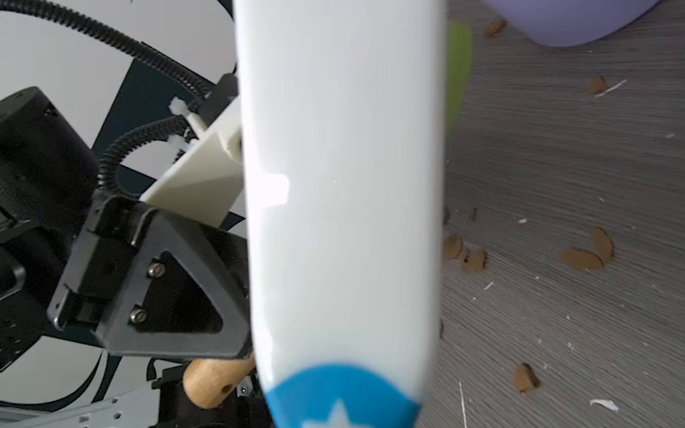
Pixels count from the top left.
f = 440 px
How far back from pixel (399, 272) is pixel (234, 326) along the optical axis? Answer: ~12.5 centimeters
So how far away from us is pixel (289, 286) in this picture? Answer: ~6.8 centimeters
Guess how far pixel (570, 389) is from the lens. Answer: ~29.2 centimeters
What's the distance to pixel (165, 413) from the camera position? Answer: ~42.4 centimeters
Depth estimate for pixel (582, 141), please. Answer: ~33.8 centimeters
Work out how far pixel (165, 413) is from pixel (399, 272). Answer: ~43.0 centimeters
Can you tell how far pixel (406, 301) is from the camera? Answer: ~6.8 centimeters
Straight-line distance, pixel (234, 326) to pixel (406, 301)? Answer: ~14.0 centimeters
